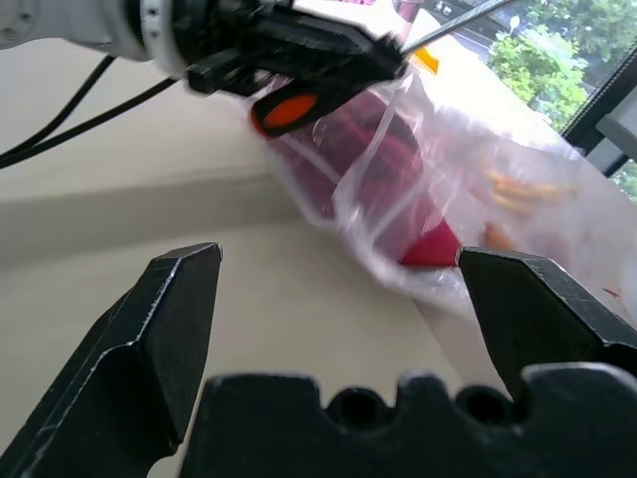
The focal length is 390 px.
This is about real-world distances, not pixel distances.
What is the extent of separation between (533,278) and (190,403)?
6.9 centimetres

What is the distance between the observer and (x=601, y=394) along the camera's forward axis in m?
0.047

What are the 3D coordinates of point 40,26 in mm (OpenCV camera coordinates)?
(-133, -103, 187)

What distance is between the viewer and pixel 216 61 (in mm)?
182

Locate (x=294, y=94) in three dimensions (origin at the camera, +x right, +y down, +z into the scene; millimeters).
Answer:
(-11, -76, 206)

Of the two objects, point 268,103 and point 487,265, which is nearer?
point 487,265

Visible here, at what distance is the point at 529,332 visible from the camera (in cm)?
7.5

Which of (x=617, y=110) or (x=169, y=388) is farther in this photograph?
(x=617, y=110)

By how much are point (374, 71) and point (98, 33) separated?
144 millimetres

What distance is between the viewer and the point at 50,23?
7.42 inches

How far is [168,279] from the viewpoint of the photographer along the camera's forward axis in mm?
71

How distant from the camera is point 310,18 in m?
0.188

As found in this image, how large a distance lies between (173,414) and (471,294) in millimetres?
73

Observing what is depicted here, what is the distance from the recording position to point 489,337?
9.1 cm

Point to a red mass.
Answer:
(382, 165)

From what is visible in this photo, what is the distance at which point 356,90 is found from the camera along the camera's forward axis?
0.646 ft

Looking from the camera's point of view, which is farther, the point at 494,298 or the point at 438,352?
the point at 438,352

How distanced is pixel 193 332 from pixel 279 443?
1.65 inches
